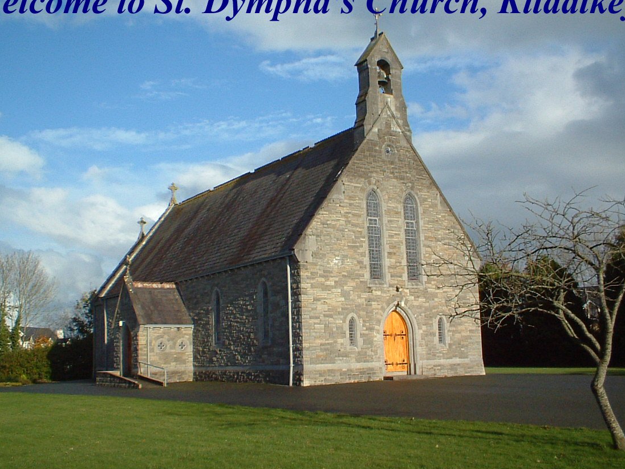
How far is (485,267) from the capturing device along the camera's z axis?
14.4m

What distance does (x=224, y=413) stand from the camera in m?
16.1

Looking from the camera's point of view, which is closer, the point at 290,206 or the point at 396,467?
the point at 396,467

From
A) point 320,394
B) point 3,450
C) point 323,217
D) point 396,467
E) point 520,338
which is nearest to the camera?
point 396,467

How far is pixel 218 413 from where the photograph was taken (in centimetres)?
1611

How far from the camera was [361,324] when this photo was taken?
26.7m

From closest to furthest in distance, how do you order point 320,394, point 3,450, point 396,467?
point 396,467 < point 3,450 < point 320,394

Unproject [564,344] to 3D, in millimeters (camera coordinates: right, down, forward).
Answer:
(15615, 6831, 39963)

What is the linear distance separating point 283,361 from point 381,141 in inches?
423

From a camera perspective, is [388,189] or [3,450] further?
[388,189]

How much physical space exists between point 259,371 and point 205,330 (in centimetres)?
513

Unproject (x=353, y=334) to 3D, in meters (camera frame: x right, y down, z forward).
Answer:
(1.71, 4.12, 26.58)

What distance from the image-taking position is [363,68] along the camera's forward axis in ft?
97.5

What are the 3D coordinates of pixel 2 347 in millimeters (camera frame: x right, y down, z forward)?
(-21297, 7778, 43644)

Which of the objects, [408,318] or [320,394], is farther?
[408,318]

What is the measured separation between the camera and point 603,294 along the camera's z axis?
9729 mm

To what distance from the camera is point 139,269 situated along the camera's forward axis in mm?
40357

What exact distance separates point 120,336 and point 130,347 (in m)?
0.81

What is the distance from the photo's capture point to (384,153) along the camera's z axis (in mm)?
28985

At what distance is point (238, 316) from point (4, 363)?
1772cm

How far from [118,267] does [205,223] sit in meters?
11.4

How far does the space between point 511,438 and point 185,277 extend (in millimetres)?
24323

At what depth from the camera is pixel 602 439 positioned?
10.7m
